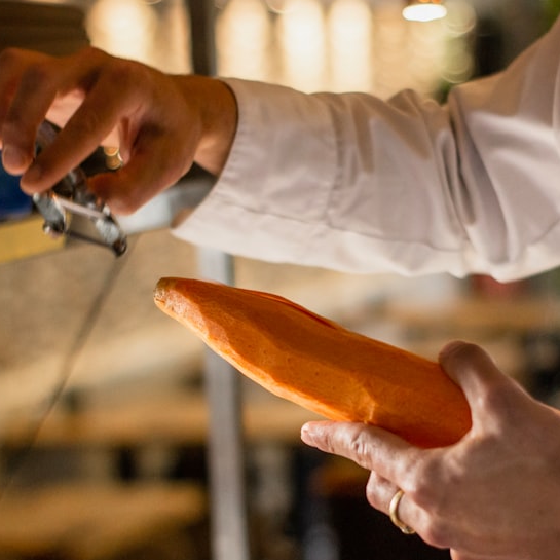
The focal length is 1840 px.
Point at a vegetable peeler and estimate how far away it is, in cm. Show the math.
Location: (76, 204)
Opposite edges: (37, 128), (119, 256)
Size in the image = sqrt((119 - 37)**2 + (256 - 128)**2) = 152 px
Real size ~ 8.8 cm
Depth = focal length * real size / size in the image = 1840 * 8.8 / 152 = 106.5 cm
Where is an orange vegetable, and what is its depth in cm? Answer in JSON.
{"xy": [338, 368], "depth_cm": 95.5}
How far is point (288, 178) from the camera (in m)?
1.21
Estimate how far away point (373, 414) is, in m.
0.95
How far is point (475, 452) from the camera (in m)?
0.88
